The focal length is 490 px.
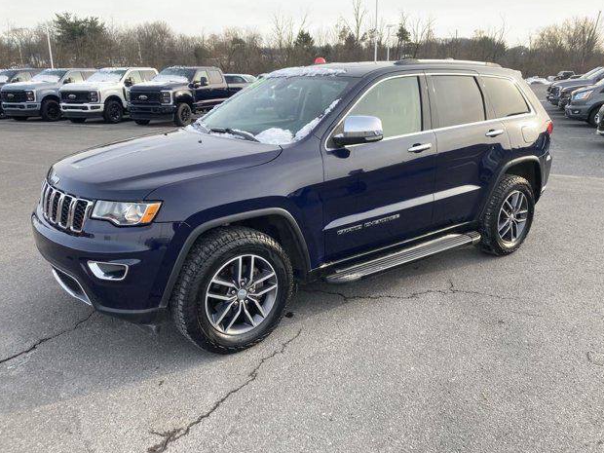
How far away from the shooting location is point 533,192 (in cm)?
516

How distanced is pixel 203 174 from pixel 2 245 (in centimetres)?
342

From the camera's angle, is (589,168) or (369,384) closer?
(369,384)

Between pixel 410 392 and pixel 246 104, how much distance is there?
271cm

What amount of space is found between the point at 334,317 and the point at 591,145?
10.8 meters

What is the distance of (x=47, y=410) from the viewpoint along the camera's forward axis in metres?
2.68

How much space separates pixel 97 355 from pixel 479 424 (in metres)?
2.35

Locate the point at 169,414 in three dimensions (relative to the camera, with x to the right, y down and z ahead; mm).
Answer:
(-721, 1020, 2671)

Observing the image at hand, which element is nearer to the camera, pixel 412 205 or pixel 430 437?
pixel 430 437

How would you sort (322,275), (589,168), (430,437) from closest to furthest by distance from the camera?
(430,437) < (322,275) < (589,168)

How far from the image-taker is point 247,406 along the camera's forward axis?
2718mm

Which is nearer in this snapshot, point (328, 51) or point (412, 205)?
point (412, 205)

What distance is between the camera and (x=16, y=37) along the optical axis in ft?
159

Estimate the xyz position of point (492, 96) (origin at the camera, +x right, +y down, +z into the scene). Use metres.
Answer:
(1.78, -1.21, 4.58)

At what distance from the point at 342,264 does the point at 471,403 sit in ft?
4.33

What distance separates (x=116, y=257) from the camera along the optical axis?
2.76 metres

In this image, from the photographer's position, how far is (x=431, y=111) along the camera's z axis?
404 centimetres

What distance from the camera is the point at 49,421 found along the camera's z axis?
260 cm

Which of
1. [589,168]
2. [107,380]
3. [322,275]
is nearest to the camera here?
[107,380]

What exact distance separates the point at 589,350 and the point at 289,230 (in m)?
2.13

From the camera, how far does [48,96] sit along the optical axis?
18.3 meters

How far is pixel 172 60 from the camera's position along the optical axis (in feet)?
156

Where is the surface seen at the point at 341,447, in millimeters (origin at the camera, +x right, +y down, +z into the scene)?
(193, 1085, 2407)
